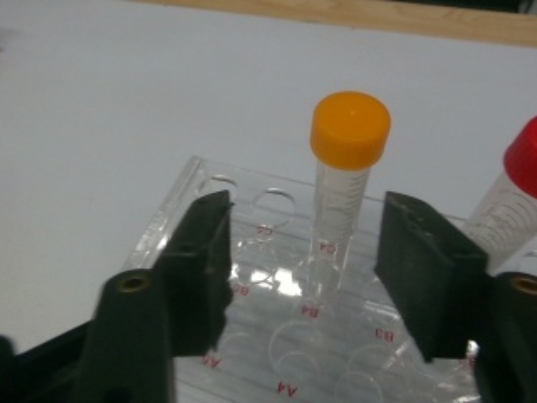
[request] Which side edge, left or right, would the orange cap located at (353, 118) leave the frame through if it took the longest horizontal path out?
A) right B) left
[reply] B
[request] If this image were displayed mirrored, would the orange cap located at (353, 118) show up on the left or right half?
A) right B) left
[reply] B
